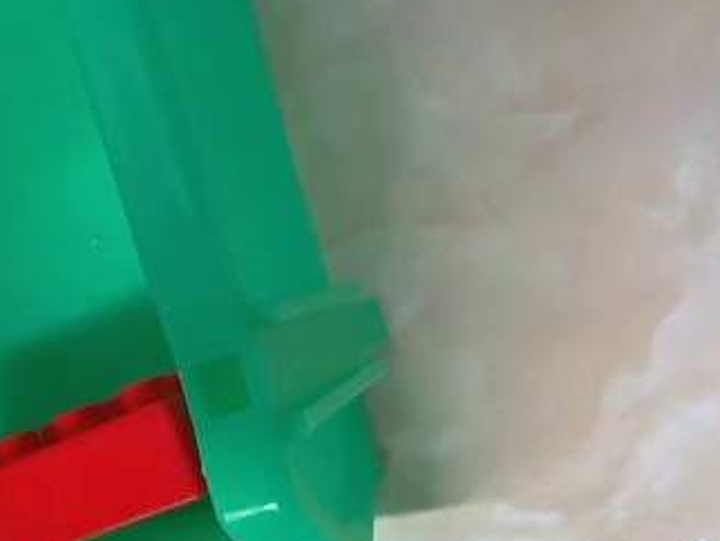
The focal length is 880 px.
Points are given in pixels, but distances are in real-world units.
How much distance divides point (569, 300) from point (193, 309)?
8.8 cm

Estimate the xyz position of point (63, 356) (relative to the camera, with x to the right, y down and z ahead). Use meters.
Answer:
(-0.069, 0.020, 0.201)

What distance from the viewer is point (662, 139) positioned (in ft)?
0.54

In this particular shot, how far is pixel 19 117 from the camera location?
201mm

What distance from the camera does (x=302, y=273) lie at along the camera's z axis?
0.17 m

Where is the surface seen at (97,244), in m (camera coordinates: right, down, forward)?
(-0.060, -0.006, 0.197)

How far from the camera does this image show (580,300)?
0.17 metres

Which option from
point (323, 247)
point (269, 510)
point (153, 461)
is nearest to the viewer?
point (269, 510)

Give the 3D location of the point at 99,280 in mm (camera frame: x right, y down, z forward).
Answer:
(-59, 2, 197)

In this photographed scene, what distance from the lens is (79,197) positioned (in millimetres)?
197

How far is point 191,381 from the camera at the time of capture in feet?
0.36

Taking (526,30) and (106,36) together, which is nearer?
(106,36)

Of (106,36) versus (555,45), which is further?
(555,45)

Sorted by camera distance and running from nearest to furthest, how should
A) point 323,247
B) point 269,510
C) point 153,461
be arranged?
point 269,510, point 153,461, point 323,247

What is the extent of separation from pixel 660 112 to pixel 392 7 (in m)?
0.06

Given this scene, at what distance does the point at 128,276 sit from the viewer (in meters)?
0.20

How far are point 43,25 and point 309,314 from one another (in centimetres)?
11.2

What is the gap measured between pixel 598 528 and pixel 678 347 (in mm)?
38

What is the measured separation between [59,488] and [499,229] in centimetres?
9.9

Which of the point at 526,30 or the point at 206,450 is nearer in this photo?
the point at 206,450

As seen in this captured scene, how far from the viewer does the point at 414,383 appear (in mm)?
181

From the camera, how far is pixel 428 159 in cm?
17.8
